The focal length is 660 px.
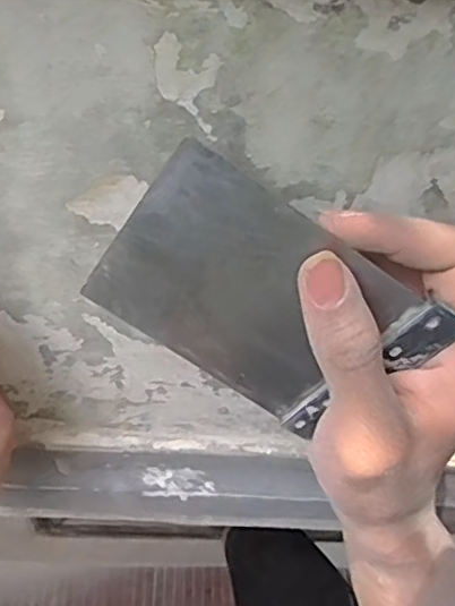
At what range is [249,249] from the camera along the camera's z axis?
20.7 cm

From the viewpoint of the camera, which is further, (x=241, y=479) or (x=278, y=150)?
(x=241, y=479)

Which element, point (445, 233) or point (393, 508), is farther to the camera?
point (393, 508)

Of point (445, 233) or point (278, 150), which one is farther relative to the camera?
point (278, 150)

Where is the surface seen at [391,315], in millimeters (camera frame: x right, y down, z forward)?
(53, 4, 211)

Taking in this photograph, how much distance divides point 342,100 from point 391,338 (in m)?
0.08

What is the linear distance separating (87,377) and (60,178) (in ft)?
0.41

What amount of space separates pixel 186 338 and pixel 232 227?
0.173 feet

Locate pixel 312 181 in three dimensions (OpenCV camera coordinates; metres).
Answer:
(0.030, -0.043, 0.232)

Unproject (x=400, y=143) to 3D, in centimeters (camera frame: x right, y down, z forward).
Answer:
(5.8, -5.4, 21.8)

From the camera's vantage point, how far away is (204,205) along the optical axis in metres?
0.20

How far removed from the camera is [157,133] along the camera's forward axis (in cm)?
21.6

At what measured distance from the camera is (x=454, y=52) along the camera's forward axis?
0.19 metres

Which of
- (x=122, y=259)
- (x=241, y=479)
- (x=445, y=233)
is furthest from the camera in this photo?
(x=241, y=479)

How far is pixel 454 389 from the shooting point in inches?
8.19

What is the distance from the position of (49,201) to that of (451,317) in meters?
0.14

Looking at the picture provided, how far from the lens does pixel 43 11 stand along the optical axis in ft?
0.61

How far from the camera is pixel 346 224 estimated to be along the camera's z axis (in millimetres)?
194

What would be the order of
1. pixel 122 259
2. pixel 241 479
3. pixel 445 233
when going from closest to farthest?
pixel 445 233 < pixel 122 259 < pixel 241 479

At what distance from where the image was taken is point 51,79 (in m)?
0.20

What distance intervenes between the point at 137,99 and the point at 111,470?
0.24 meters

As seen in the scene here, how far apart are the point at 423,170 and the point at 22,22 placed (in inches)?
5.46

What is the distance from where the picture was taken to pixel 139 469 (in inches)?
14.91
